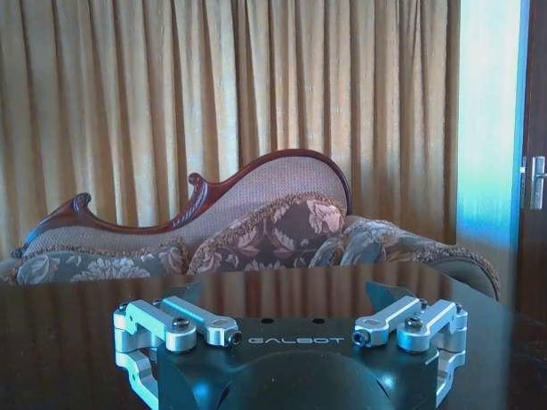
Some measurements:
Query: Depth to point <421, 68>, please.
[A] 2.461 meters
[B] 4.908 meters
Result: A
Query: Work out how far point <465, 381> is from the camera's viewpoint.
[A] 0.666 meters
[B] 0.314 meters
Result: B
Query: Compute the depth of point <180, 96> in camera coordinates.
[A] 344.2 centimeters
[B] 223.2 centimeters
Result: B
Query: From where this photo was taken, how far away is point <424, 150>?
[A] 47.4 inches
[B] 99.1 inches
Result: B
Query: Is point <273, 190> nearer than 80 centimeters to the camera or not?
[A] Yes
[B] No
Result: B
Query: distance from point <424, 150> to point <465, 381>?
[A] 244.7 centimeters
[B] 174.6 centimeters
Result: A
